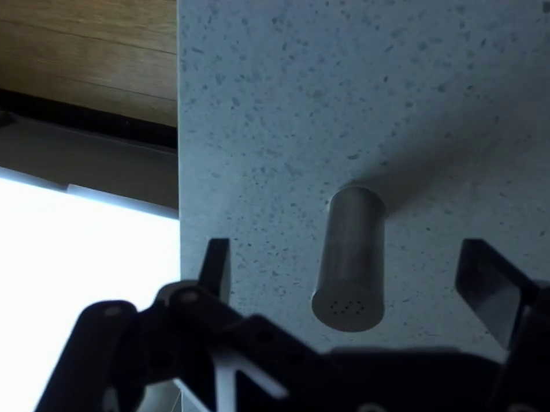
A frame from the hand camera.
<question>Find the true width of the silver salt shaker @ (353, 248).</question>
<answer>3.0 cm.</answer>
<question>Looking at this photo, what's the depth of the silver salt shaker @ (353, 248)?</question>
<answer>20.4 cm.</answer>
